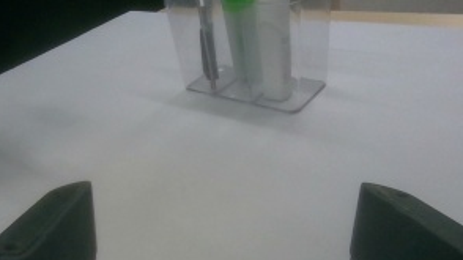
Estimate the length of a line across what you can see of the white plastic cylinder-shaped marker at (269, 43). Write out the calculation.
Actual size: about 2.3 cm
Edges: (258, 44), (288, 43)
Size in pixels = sqrt((288 - 258)^2 + (44 - 43)^2) = 30 px
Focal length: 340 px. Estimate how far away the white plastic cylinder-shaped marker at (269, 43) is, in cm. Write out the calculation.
Distance = focal length * actual size / size in pixels = 340 * 2.3 / 30 = 26.1 cm
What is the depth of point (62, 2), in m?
0.65
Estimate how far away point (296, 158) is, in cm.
24.0
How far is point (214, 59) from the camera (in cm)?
29.8
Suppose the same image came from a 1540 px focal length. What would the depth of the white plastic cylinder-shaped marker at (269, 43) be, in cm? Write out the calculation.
Distance = focal length * actual size / size in pixels = 1540 * 2.3 / 30 = 118.1 cm
